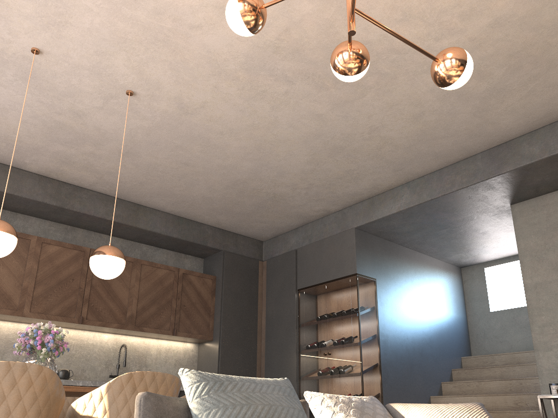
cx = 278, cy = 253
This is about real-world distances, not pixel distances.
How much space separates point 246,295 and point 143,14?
4.07 m

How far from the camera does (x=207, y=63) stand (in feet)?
11.5

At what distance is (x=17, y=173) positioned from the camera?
16.4 feet

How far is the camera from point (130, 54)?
11.2 ft

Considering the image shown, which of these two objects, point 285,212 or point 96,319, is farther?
point 285,212

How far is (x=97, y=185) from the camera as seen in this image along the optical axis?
17.6ft

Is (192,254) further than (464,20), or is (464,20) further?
(192,254)

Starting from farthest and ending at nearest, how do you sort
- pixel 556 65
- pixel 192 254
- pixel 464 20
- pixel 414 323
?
pixel 192 254, pixel 414 323, pixel 556 65, pixel 464 20

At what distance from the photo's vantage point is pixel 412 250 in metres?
6.41

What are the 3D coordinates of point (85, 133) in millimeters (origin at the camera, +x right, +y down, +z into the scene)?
(-1762, -1093, 4378)

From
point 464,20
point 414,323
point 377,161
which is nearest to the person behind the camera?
point 464,20

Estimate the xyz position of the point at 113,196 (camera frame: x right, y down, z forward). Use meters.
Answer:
(-1.94, -0.66, 5.64)

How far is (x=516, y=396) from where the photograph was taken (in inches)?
201

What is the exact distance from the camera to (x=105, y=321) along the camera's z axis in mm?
5359

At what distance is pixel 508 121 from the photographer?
415 cm

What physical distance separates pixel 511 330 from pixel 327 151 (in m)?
3.77

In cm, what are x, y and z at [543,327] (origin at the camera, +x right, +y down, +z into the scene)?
(250, 71, 456)

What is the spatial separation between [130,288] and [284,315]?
1.96 meters

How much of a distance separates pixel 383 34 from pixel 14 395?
3.01 metres

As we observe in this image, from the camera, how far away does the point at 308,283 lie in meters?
6.09

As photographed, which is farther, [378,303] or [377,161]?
[378,303]

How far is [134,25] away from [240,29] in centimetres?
134

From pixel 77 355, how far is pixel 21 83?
118 inches
